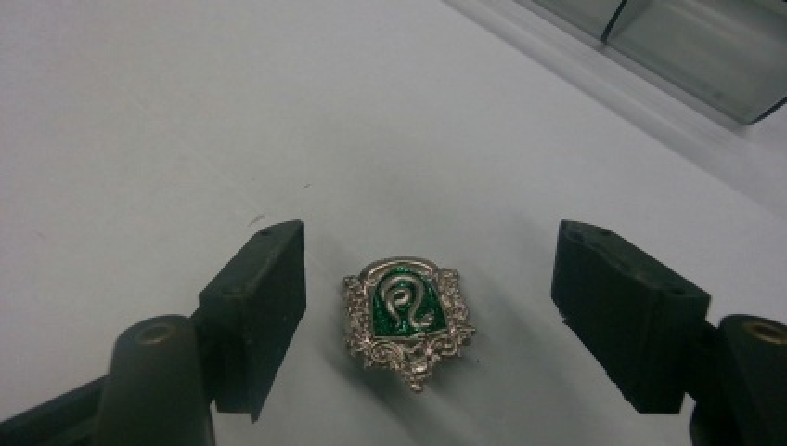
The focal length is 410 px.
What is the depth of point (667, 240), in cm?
13.0
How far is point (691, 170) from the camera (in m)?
0.143
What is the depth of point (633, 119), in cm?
15.2
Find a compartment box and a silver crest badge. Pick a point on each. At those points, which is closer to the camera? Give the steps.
Compartment box: pixel (685, 47), depth ≈ 16.2 cm
Silver crest badge: pixel (405, 318), depth ≈ 10.7 cm
Compare the depths: 10.7 < 16.2
Answer: silver crest badge
